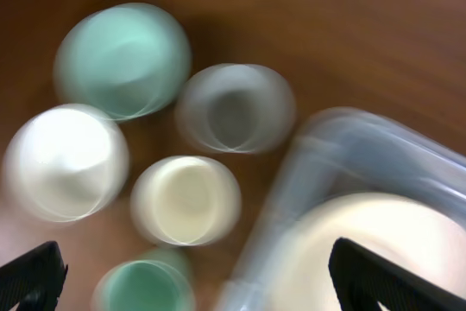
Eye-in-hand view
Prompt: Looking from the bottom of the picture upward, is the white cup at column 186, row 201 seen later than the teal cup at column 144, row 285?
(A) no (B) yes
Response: B

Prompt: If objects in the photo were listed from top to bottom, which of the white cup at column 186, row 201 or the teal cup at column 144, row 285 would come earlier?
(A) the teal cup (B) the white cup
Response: B

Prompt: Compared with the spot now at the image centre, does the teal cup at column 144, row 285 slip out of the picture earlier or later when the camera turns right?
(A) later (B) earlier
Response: B

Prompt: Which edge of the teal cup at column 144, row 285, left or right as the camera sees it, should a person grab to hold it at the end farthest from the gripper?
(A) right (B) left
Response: B

